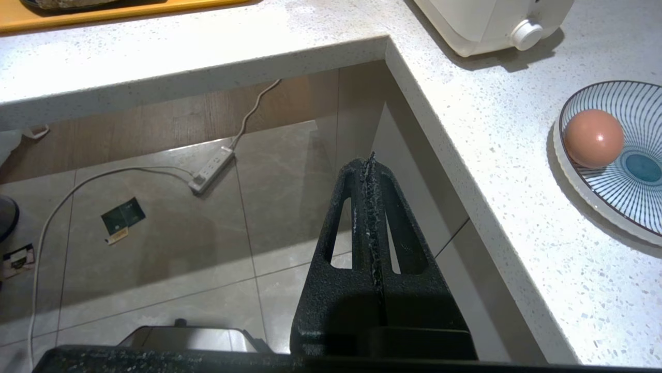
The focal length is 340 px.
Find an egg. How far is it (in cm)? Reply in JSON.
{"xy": [593, 138], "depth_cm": 28.6}
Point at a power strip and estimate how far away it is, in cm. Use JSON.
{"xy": [205, 175], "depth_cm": 123.1}
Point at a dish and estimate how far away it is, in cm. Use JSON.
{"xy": [619, 188], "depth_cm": 30.1}
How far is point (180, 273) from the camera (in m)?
1.09
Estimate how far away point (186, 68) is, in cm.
37.5
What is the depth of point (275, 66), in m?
0.41
